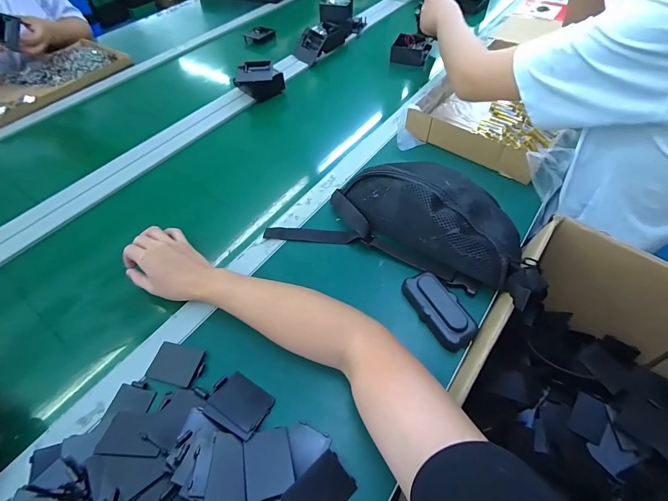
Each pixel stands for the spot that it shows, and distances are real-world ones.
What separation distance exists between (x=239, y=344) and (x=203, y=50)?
1025 mm

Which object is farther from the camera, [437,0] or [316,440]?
[437,0]

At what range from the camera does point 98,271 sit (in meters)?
0.507

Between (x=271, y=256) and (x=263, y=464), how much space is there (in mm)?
272

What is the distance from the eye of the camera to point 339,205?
537 millimetres

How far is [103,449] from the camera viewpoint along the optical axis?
33.3 cm

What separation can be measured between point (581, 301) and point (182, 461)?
1.957ft

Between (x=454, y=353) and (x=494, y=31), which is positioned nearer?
(x=454, y=353)

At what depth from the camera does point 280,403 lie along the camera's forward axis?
378mm

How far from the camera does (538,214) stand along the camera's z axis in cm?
55.0

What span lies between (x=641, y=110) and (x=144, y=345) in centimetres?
72.8

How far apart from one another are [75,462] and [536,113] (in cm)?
75.6

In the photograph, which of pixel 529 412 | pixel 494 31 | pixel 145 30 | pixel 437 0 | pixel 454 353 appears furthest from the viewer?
pixel 145 30

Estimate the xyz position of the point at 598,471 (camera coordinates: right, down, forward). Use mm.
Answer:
(390, 326, 491)

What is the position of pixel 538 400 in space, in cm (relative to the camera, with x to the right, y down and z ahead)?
(32.5, 23.9, 52.9)

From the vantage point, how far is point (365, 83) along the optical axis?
130.6 centimetres

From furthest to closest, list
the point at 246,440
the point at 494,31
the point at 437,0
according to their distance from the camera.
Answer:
the point at 494,31 > the point at 437,0 > the point at 246,440

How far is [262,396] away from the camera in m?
0.381

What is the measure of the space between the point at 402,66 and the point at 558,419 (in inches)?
34.12

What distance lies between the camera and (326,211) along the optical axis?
55.8cm

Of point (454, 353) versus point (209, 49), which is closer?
point (454, 353)

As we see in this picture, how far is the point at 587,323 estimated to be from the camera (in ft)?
1.805

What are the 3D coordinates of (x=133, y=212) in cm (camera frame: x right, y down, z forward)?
(-37.7, -7.2, 62.8)
